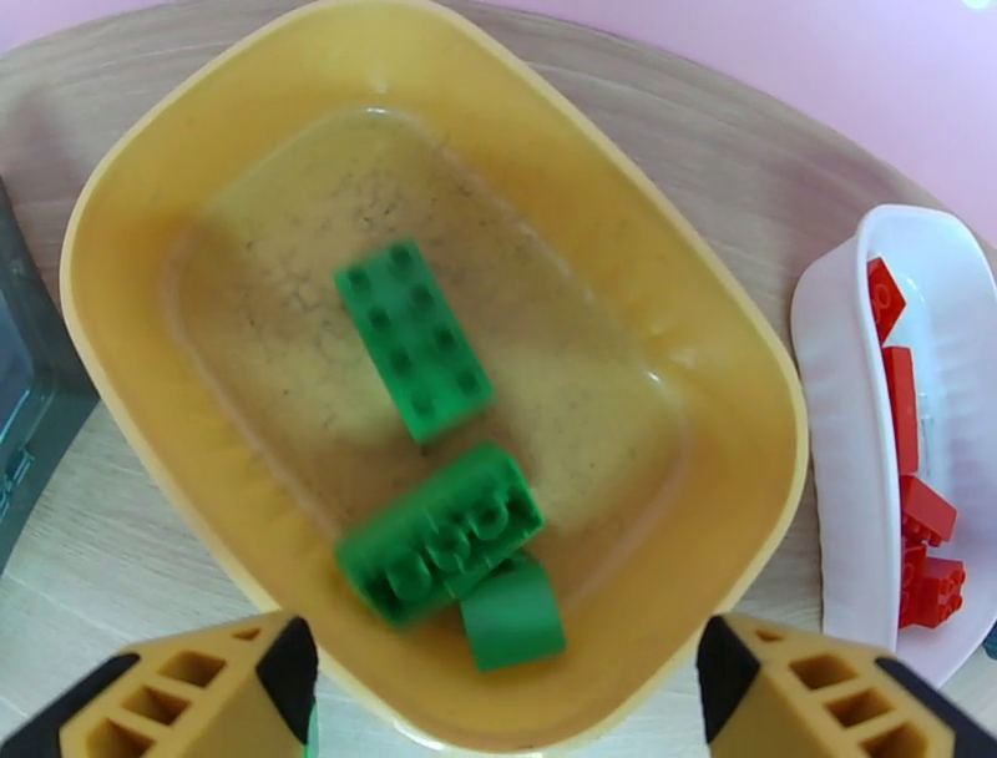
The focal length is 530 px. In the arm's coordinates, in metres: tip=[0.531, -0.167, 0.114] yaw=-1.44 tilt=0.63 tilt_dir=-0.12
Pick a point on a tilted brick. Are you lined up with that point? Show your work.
Tilted brick: pixel (440, 532)
Where the gripper would land if lowered vertically: (469, 573)
Error right in the image ≈ -0.008 m
Error up in the image ≈ 0.013 m
Image right, in the arm's axes = (cos(yaw), sin(yaw)) = (cos(-1.44), sin(-1.44)) = (0.130, -0.991)
Image up, in the arm's axes = (-sin(yaw), cos(yaw)) = (0.991, 0.130)
Move = error right · image right + error up · image up = -0.008 · (0.130, -0.991) + 0.013 · (0.991, 0.130) = (0.012, 0.010) m
Target = tip + move = (0.531, -0.167) + (0.012, 0.010) = (0.543, -0.157) m
Distance to move = √(0.012² + 0.010²) = 0.016 m
Lined up (within 0.02 m)? 0.016 < 0.02, so yes
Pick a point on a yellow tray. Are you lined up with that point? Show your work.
Yellow tray: pixel (748, 413)
Where the gripper would land if lowered vertically: (469, 573)
Error right in the image ≈ 0.095 m
Error up in the image ≈ 0.051 m
Image right, in the arm's axes = (cos(yaw), sin(yaw)) = (cos(-1.44), sin(-1.44)) = (0.130, -0.991)
Image up, in the arm's axes = (-sin(yaw), cos(yaw)) = (0.991, 0.130)
Move = error right · image right + error up · image up = 0.095 · (0.130, -0.991) + 0.051 · (0.991, 0.130) = (0.063, -0.088) m
Target = tip + move = (0.531, -0.167) + (0.063, -0.088) = (0.594, -0.255) m
Distance to move = √(0.063² + (-0.088)²) = 0.108 m
Lined up (within 0.02 m)? 0.108 ≥ 0.02, so no
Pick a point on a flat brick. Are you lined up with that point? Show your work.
Flat brick: pixel (410, 338)
Where the gripper would land if lowered vertically: (469, 573)
Error right in the image ≈ -0.018 m
Error up in the image ≈ 0.076 m
Image right, in the arm's axes = (cos(yaw), sin(yaw)) = (cos(-1.44), sin(-1.44)) = (0.130, -0.991)
Image up, in the arm's axes = (-sin(yaw), cos(yaw)) = (0.991, 0.130)
Move = error right · image right + error up · image up = -0.018 · (0.130, -0.991) + 0.076 · (0.991, 0.130) = (0.073, 0.028) m
Target = tip + move = (0.531, -0.167) + (0.073, 0.028) = (0.604, -0.139) m
Distance to move = √(0.073² + 0.028²) = 0.078 m
Lined up (within 0.02 m)? 0.078 ≥ 0.02, so no
